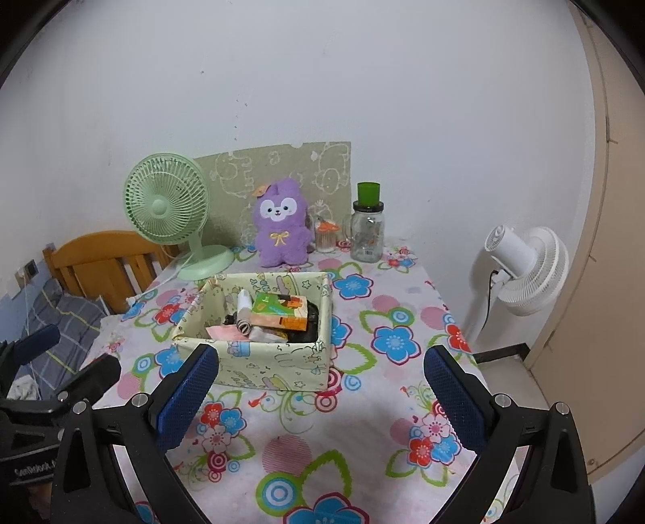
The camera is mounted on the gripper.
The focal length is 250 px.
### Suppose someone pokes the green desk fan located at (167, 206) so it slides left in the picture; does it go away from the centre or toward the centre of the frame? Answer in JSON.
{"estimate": "away from the centre"}

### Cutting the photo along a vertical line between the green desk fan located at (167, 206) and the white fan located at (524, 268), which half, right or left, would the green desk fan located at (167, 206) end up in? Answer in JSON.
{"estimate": "left"}

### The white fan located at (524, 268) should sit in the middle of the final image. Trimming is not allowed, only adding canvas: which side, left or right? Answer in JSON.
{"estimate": "right"}

